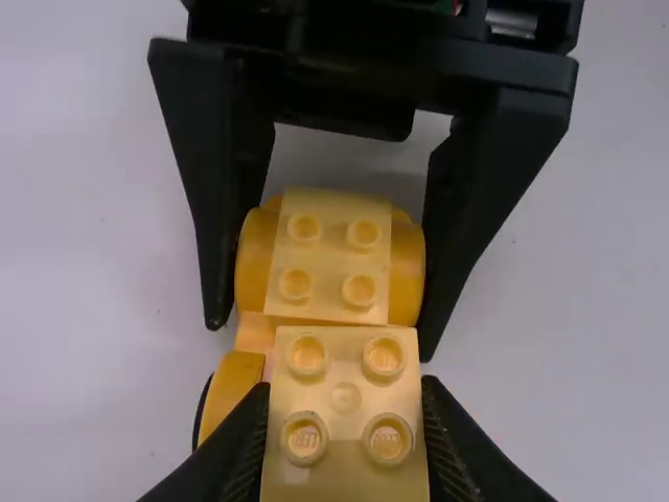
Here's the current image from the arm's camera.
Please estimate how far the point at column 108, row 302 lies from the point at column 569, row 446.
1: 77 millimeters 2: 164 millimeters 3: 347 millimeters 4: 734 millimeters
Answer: 2
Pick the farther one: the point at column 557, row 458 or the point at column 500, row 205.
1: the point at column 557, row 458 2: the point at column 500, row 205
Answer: 1
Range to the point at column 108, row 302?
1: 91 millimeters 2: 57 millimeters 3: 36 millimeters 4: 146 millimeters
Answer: 4
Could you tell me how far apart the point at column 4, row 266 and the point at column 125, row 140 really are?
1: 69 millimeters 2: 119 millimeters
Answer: 1
